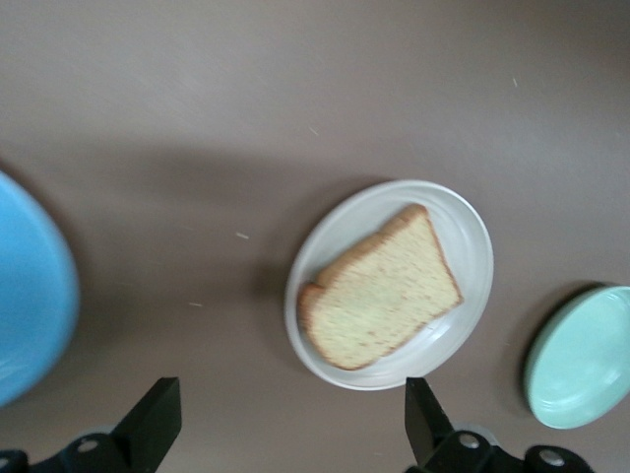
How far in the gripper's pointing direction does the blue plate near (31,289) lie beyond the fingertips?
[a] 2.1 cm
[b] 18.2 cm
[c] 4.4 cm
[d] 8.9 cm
d
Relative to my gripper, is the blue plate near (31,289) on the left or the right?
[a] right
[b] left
b
